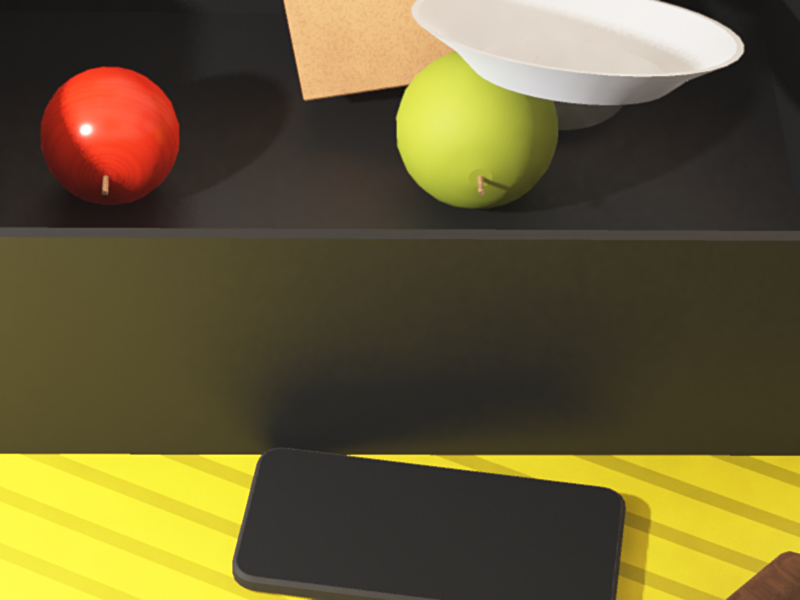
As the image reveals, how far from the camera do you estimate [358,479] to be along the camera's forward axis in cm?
104.1

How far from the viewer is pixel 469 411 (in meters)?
1.04

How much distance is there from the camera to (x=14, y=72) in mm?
1233

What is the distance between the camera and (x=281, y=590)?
1003 mm

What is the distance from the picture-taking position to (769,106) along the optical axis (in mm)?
1228

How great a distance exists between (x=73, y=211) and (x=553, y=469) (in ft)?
0.85

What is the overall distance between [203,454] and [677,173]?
0.903 ft

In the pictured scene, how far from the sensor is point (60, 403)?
1.04 metres

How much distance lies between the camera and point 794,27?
1.19 m

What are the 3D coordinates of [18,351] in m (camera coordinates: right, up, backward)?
(-0.150, -0.020, -1.016)

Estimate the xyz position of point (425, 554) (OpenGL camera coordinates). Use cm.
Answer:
(1.0, -10.0, -101.3)

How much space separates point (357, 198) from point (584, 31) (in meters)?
0.13

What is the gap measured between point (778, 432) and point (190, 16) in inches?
15.16

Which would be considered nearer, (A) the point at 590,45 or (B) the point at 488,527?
(B) the point at 488,527

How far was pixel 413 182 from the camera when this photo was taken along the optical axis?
1.18m
